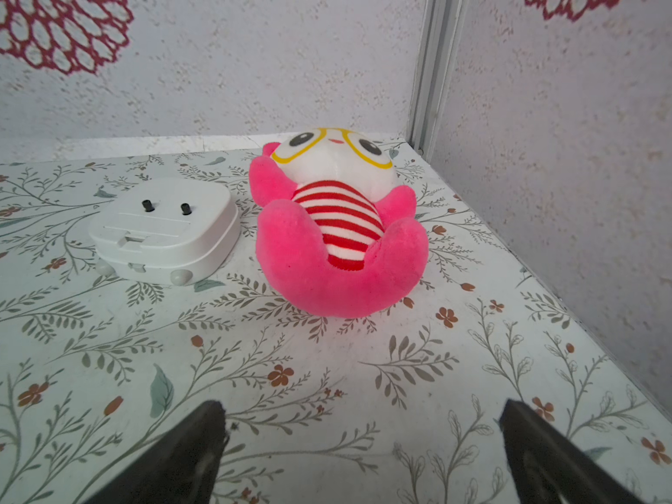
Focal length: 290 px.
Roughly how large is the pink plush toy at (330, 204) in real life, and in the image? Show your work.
Real span ≈ 15.2 cm
Edges: (310, 130), (361, 316)
Span in pixels = √((361 − 310)² + (316 − 130)²) = 193 px
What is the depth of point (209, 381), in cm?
18.0
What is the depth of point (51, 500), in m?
0.136
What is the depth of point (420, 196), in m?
0.355
